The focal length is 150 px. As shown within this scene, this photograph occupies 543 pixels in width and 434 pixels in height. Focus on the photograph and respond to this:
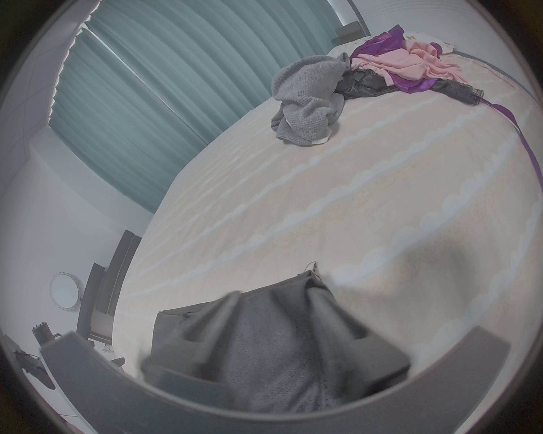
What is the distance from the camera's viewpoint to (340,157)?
171 millimetres

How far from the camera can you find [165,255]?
0.338m

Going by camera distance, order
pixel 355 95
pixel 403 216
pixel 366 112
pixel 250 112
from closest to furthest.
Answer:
1. pixel 403 216
2. pixel 366 112
3. pixel 355 95
4. pixel 250 112

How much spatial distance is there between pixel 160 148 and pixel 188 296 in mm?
1824

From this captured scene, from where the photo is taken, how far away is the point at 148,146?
1.259 meters

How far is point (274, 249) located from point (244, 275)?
4.6cm

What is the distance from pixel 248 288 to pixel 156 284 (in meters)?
0.310

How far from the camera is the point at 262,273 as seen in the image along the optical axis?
0.147m

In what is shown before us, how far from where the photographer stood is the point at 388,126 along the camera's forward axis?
150 millimetres

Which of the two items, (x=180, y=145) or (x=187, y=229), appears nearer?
(x=187, y=229)

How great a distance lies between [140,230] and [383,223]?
2687 mm

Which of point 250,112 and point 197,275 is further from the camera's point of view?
point 250,112

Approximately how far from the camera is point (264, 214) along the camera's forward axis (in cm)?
19.5

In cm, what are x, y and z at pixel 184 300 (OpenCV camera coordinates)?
(-13.9, 13.3, 19.4)

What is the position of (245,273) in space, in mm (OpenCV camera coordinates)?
(-30, 64, 159)

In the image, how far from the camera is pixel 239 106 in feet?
3.702

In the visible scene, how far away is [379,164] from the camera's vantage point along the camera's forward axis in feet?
0.436

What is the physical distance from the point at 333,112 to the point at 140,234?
104.14 inches

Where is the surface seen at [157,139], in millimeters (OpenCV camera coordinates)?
(-1238, -850, 1233)

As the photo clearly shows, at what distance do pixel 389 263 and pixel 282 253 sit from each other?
0.096 m

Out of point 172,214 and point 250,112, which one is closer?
point 172,214

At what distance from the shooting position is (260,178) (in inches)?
9.85

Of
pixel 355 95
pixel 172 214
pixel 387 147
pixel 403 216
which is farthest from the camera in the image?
pixel 172 214
